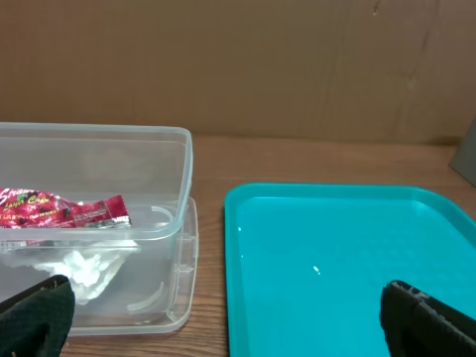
Laterally, the tray at x=325, y=239 lies away from the gripper tips by 0.11 m right.
In the pointing direction, the distance still to close between the jaws and the tray at x=325, y=239 is 0.23 m.
From the end effector fingertips to the red wrapper at x=13, y=208 it is 0.26 m.
